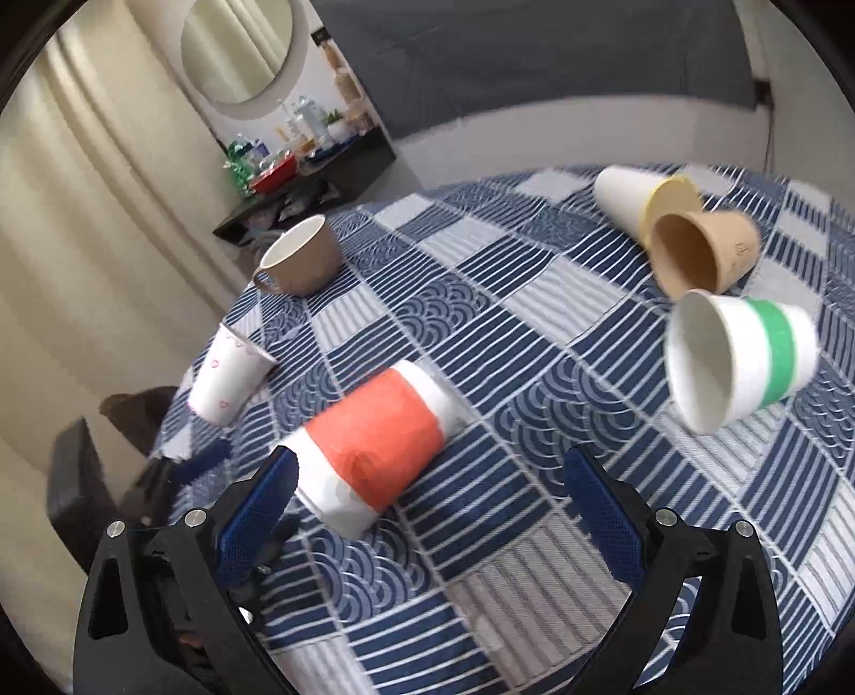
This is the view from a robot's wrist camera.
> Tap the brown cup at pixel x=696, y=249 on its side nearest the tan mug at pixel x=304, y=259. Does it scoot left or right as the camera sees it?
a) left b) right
b) right
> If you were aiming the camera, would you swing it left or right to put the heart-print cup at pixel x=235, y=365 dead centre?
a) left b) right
a) left
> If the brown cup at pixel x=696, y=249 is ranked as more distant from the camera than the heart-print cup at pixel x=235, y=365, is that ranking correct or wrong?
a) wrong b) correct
a) wrong
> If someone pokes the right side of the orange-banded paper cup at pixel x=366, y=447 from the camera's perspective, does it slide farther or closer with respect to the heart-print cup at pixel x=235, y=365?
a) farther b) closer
b) closer
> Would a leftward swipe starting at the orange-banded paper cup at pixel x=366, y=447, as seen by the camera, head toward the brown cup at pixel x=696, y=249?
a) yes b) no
b) no
